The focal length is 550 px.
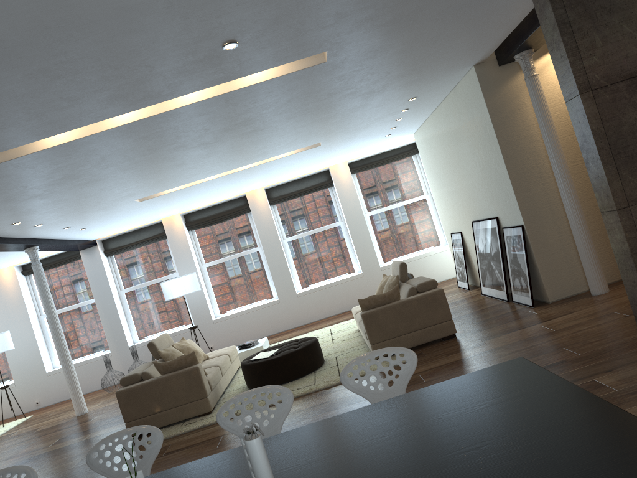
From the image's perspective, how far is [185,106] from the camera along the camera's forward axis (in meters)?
4.82

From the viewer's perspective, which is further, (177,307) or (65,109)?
(177,307)

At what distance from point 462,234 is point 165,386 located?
18.1 ft

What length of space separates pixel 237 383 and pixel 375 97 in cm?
422

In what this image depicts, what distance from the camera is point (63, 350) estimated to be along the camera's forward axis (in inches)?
360

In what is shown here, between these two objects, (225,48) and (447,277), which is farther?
(447,277)

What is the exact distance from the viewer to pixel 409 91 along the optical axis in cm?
697

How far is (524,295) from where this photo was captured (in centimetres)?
688

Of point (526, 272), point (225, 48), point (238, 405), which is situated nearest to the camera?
point (238, 405)

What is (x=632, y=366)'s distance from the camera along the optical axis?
391 centimetres

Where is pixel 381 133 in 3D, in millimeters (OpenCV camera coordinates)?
(1065, -1796, 9396)

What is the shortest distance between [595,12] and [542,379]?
375cm

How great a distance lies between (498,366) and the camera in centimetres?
244

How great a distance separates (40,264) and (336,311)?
566cm

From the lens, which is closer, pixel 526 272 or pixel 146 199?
pixel 526 272

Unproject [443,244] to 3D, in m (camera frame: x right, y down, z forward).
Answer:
(2.70, 0.13, 11.93)

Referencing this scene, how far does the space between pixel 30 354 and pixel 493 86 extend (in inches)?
408

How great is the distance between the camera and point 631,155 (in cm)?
457

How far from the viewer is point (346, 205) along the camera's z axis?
1160 cm

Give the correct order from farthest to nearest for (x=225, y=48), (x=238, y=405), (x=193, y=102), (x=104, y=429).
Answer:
(x=104, y=429) > (x=193, y=102) > (x=225, y=48) > (x=238, y=405)

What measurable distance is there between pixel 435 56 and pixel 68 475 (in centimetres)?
576

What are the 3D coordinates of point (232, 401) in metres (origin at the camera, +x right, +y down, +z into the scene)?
(-0.47, 0.89, 3.01)

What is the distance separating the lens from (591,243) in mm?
6261
